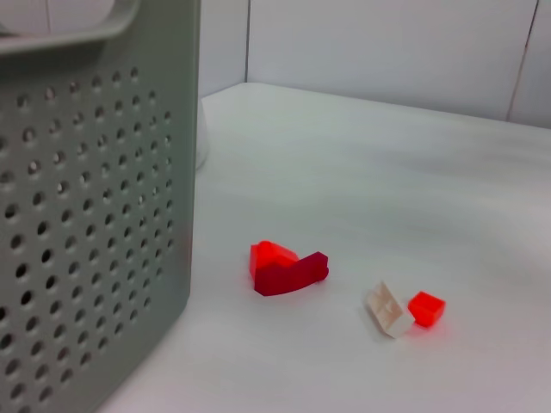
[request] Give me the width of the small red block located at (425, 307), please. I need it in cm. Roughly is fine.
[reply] 2 centimeters.
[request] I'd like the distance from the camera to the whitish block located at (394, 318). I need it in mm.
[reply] 286 millimeters.
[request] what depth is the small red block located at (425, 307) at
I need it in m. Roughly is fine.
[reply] 0.29 meters.
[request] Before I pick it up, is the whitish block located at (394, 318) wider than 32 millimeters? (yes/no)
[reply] No.
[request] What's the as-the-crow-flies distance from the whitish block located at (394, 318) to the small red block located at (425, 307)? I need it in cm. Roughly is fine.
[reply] 2 centimeters.
